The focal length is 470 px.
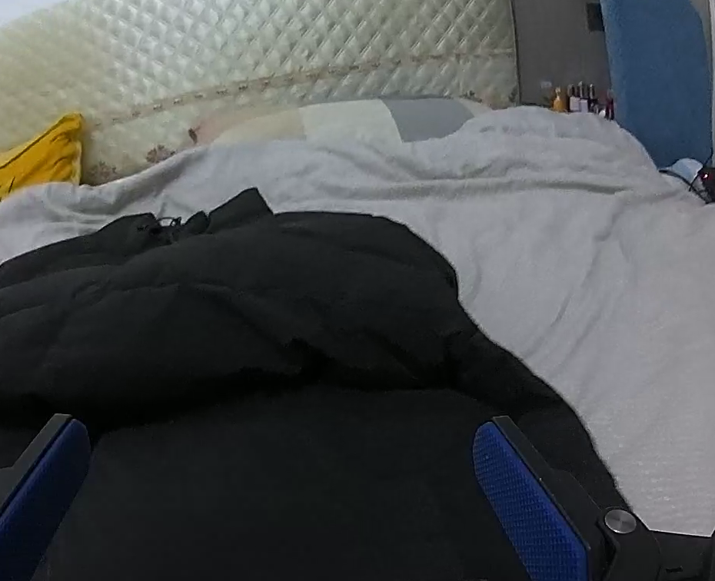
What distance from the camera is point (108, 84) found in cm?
95.5

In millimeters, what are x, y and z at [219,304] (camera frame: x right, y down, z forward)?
(-80, 8, 266)

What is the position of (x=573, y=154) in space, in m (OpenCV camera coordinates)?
(0.352, -0.210, 0.680)

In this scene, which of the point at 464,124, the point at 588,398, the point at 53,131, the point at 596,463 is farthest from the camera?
the point at 53,131

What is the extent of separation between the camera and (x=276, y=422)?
245mm

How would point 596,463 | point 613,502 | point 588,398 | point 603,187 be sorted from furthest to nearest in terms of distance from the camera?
point 603,187
point 588,398
point 596,463
point 613,502

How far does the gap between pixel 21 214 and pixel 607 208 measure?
837 millimetres

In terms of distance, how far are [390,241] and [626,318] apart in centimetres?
22.4

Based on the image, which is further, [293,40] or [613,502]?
[293,40]

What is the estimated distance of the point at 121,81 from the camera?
37.82 inches

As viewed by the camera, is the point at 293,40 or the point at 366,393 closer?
the point at 366,393

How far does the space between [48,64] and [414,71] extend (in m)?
0.923

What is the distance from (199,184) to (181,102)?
1.646 feet

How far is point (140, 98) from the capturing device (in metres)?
0.988

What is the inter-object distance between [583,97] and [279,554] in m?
1.422

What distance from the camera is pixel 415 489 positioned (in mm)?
211

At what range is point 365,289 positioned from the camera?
28.3cm

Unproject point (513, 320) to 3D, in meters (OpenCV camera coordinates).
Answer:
(0.133, 0.025, 0.385)

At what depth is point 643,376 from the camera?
296 millimetres

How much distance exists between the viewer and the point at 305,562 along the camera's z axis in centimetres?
16.8

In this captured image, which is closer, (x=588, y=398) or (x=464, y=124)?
(x=588, y=398)

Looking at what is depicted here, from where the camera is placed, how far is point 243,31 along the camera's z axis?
973 millimetres

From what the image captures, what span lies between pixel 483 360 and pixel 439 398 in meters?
0.034
